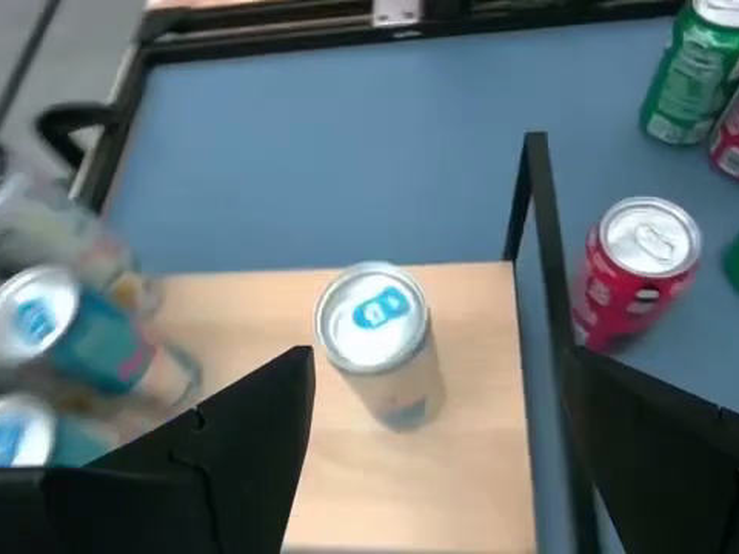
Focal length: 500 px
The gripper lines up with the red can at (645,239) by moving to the right.
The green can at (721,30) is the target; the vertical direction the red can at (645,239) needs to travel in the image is up.
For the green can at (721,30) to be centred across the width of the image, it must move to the left.
